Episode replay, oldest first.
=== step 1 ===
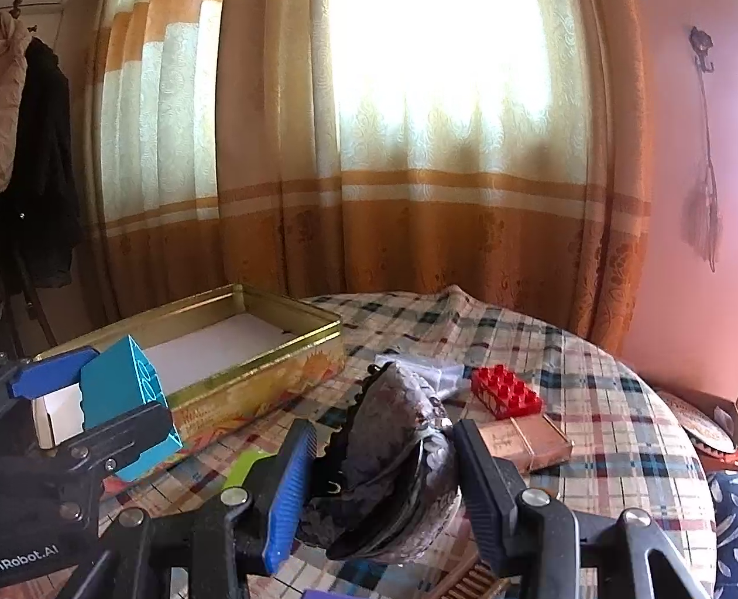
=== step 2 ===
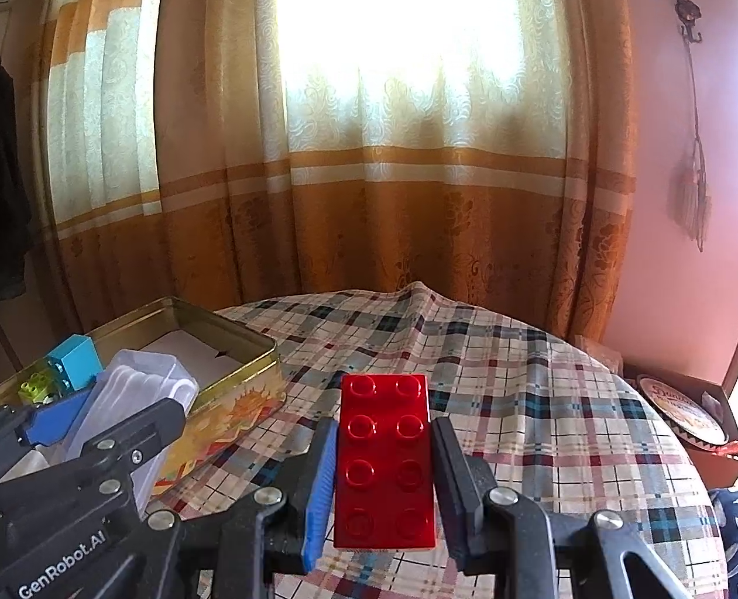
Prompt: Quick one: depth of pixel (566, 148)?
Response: 47.9cm.

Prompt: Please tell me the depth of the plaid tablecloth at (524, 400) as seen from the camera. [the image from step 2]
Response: 24.4cm.

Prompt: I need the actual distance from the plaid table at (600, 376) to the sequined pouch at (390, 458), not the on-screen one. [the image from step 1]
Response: 28.0cm.

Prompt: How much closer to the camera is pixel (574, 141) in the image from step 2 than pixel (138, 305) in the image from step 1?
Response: 80.5cm.

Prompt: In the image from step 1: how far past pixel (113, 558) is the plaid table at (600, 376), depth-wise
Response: 23.4cm.

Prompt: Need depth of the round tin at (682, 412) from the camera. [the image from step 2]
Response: 47.6cm.

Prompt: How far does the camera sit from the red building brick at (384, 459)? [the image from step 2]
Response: 10.4cm.

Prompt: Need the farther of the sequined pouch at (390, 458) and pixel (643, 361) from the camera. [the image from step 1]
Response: Pixel (643, 361).

